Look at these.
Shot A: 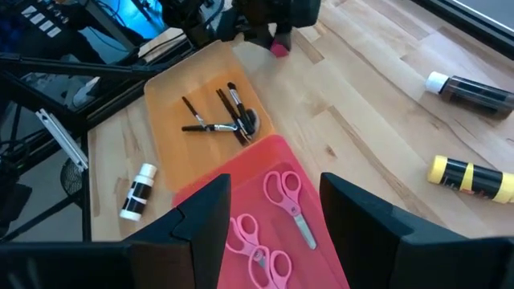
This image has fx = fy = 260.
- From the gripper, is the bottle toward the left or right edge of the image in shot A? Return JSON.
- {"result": "right"}
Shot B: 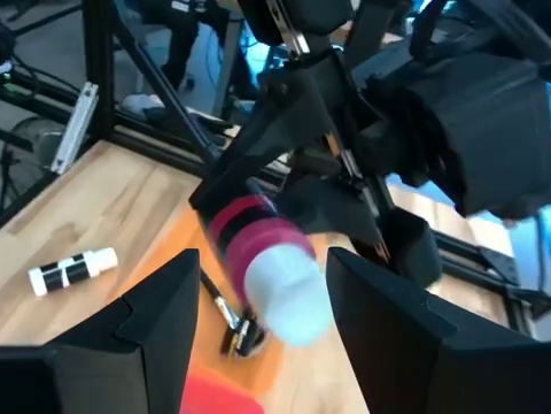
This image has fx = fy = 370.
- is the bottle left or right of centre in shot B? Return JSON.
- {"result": "left"}
